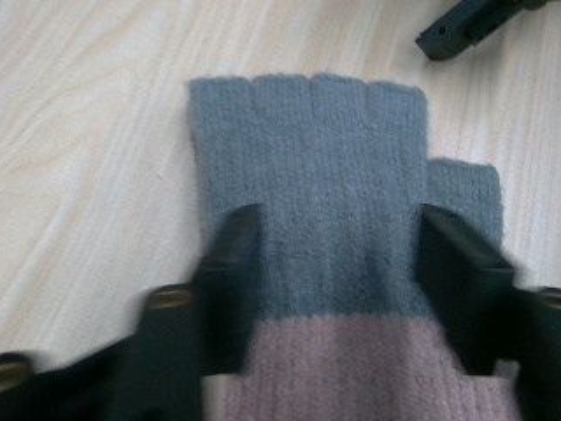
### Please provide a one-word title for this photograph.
Glove

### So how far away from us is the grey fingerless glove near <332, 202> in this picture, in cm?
It's 13.2cm away.

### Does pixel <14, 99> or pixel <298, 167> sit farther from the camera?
Looks like pixel <14, 99>.

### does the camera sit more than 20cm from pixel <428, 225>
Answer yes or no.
no

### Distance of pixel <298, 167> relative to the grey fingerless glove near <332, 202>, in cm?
Around 1.8cm, point to point.

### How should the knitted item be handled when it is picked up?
It should be gripped gently by a fold of the fabric so that the knit is not snagged or stretched.

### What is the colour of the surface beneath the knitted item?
The surface is a pale beige with a light wood grain.

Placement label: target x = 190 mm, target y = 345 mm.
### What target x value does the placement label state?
The label states a target x value of 190 mm.

